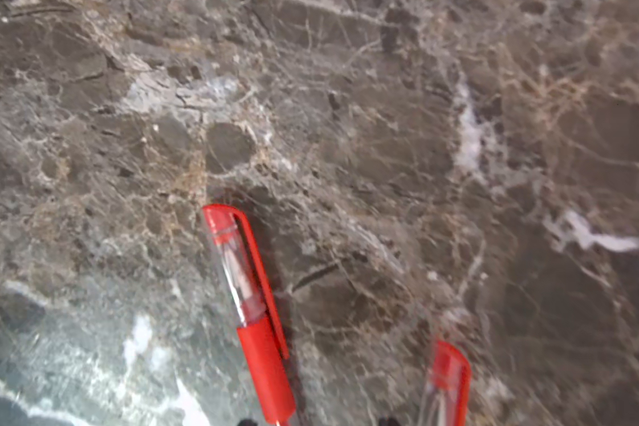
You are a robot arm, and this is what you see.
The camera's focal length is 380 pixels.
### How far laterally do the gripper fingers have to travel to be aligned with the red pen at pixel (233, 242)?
2.4 cm left

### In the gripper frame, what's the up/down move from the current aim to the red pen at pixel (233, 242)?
1.9 cm up

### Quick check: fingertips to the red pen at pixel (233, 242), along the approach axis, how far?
3.9 cm

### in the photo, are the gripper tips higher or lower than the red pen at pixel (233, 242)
lower

